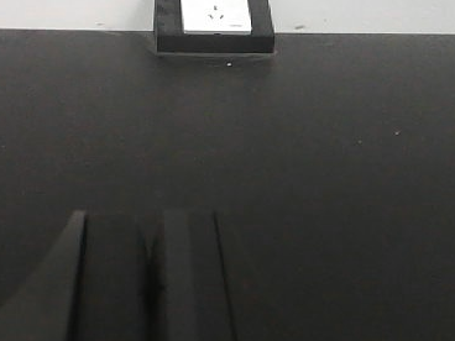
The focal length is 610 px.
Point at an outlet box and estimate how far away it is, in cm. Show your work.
Location: (215, 8)
Opposite edges: (182, 7), (247, 7)
Apparent span = 247 − 182 = 65 px
True span ≈ 8.3 cm
Depth = focal length × true span ÷ apparent span = 610 × 8.3 ÷ 65 = 77.9 cm
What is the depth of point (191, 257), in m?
0.100
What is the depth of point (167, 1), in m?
0.772
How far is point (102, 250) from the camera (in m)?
0.104
